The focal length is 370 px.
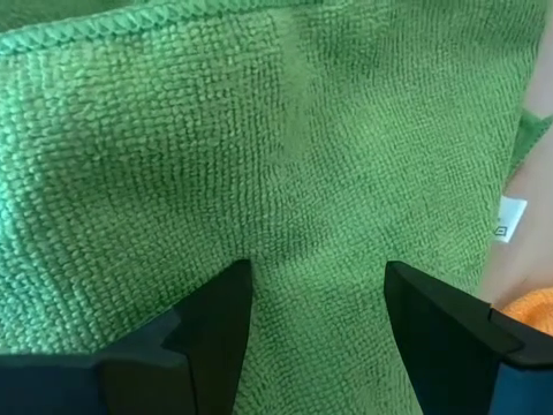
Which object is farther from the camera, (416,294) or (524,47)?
(524,47)

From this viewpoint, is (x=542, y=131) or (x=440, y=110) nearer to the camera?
(x=440, y=110)

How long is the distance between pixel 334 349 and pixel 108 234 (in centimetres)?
7.6

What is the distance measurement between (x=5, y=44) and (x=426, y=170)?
12.4cm

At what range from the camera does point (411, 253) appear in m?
0.131

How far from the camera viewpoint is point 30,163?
0.075m

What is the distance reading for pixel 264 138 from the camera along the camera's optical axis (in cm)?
10.0

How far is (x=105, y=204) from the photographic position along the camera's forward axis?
84 mm

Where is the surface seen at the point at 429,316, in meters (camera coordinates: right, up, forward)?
(0.033, -0.023, 0.078)

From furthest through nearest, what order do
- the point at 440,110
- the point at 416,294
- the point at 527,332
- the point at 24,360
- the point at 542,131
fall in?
the point at 542,131
the point at 440,110
the point at 416,294
the point at 527,332
the point at 24,360

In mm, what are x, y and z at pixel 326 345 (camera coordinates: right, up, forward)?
(16, -43, 117)

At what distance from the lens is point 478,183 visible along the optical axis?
14.0 centimetres

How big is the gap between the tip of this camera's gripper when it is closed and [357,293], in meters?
0.021

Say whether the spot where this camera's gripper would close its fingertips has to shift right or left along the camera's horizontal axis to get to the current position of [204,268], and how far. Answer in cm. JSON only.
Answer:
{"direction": "left", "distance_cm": 3.2}

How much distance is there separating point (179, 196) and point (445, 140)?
98 millimetres

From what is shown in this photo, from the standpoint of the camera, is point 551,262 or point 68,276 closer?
point 68,276

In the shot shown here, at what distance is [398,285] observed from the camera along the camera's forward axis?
0.095 meters

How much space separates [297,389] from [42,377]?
0.304 feet

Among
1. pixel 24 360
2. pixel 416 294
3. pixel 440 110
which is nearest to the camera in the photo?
pixel 24 360

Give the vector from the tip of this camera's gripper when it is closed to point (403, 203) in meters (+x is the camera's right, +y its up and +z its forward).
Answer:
(0.031, 0.022, 0.020)

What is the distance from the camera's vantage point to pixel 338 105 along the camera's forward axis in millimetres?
117

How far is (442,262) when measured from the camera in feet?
0.447

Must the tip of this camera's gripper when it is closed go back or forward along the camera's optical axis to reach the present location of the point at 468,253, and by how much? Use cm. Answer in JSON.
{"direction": "forward", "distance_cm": 3.1}

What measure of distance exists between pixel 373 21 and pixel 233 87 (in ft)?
0.181

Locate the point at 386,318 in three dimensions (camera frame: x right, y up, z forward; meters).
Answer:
(0.038, -0.038, 0.126)

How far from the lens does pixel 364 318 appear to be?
4.83 inches
